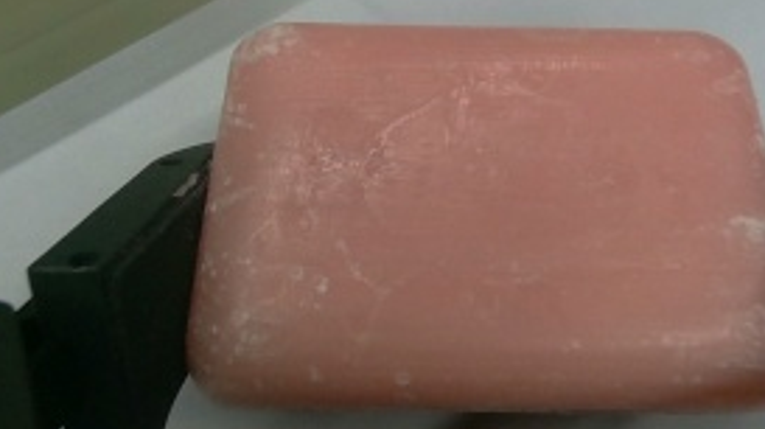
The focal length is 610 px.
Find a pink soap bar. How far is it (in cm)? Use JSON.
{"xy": [497, 242], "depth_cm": 7.2}
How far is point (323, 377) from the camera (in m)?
0.067
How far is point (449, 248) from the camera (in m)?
0.072
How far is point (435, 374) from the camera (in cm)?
6.7
